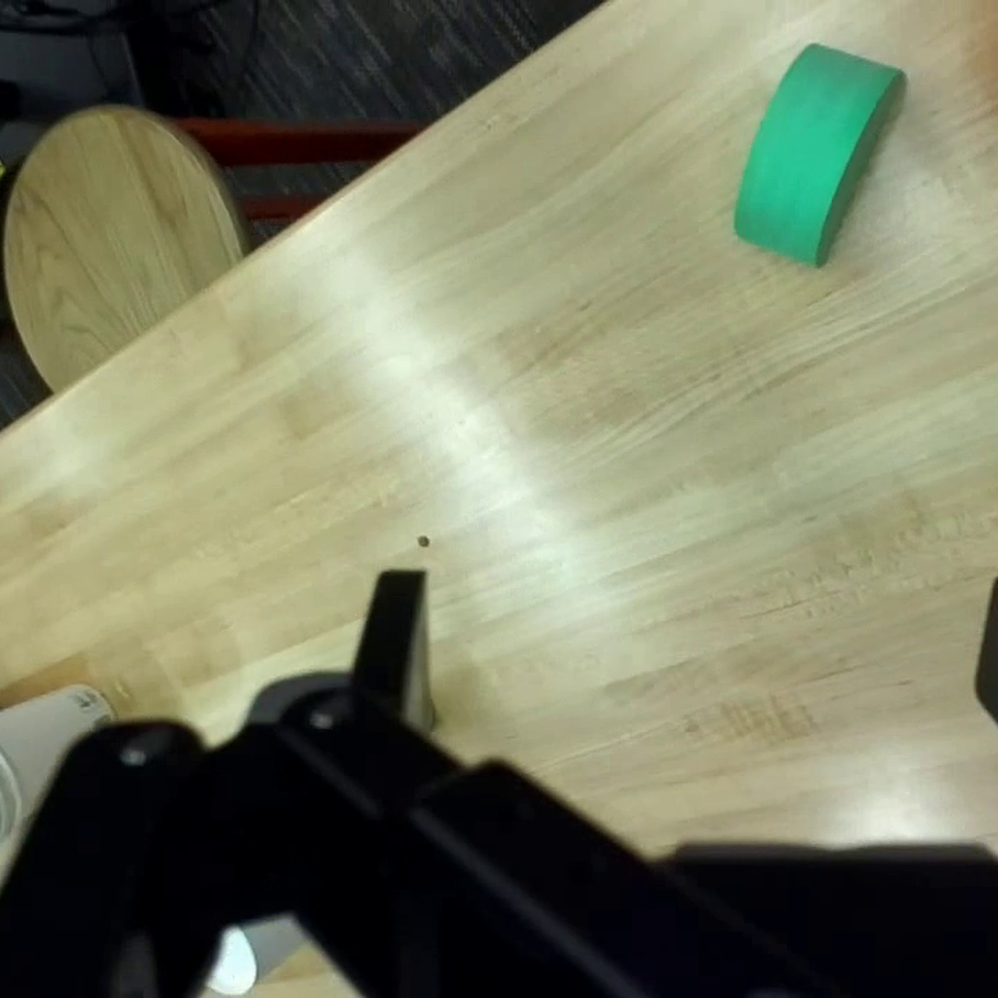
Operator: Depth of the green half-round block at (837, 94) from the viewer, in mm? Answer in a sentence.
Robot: The green half-round block at (837, 94) has a depth from the camera of 378 mm.
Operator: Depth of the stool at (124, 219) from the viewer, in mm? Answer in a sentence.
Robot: The stool at (124, 219) has a depth from the camera of 982 mm.
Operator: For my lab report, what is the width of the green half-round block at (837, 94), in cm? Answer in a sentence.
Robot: Width-wise, the green half-round block at (837, 94) comes in at 4.3 cm.
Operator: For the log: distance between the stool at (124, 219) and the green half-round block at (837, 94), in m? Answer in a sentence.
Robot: The direct distance between the stool at (124, 219) and the green half-round block at (837, 94) works out to 0.794 m.
